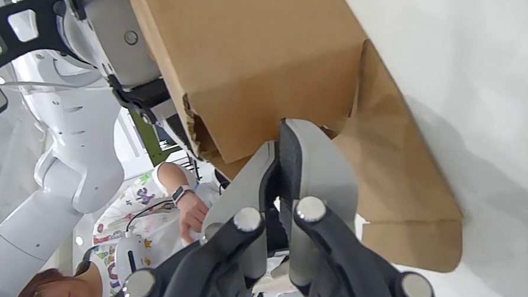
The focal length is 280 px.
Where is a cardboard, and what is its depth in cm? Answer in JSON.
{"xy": [249, 29], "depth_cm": 11.1}
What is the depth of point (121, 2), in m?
0.17
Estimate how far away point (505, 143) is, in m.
0.08
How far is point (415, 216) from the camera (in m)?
0.13
